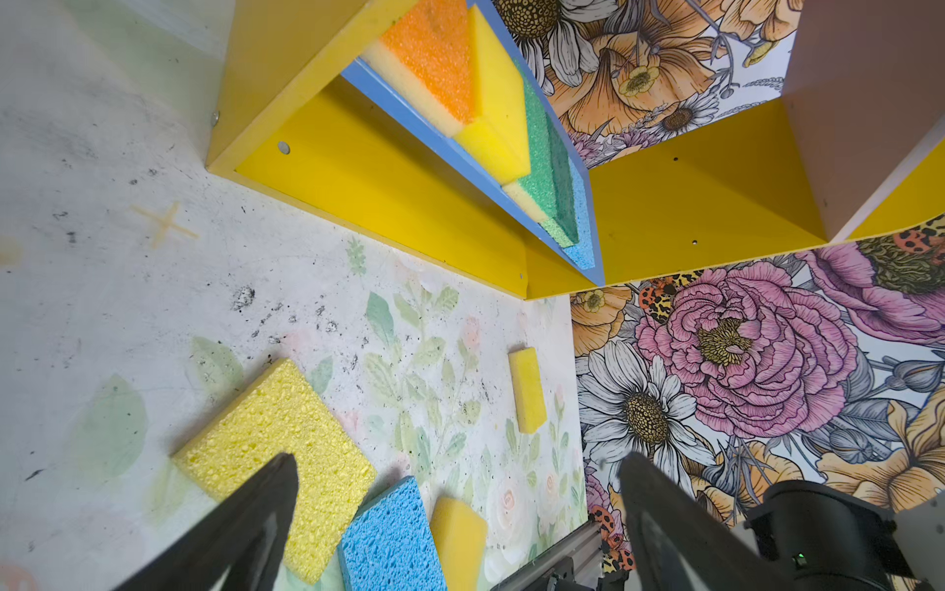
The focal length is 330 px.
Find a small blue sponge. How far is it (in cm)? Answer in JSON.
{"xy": [389, 557], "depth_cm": 26.9}
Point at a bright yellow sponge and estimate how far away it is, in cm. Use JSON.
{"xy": [523, 360], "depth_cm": 53.5}
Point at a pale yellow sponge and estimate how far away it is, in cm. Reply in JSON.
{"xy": [493, 138], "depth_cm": 21.2}
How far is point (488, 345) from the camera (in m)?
0.485
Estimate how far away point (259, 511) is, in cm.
7.5
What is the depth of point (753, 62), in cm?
57.7
